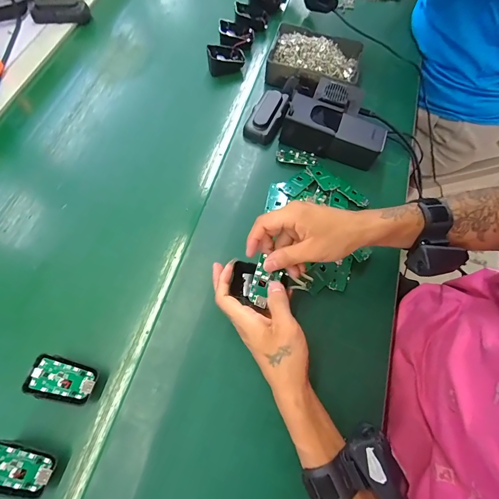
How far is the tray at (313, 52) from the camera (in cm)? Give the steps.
Edge pixels: (268, 55), (360, 55)
Actual size ≈ 16.6 cm
Size in pixels = 360 − 268 = 92 px
Focal length ≈ 310 px
Depth = focal length × actual size ÷ size in pixels = 310 × 16.6 ÷ 92 = 55.9 cm
